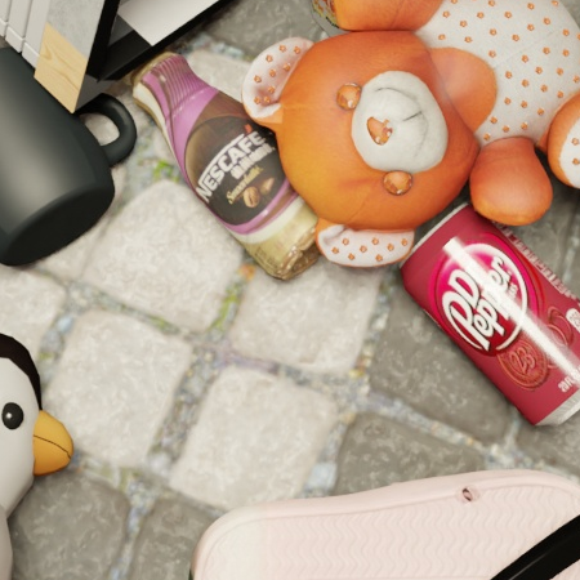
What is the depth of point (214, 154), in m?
0.64
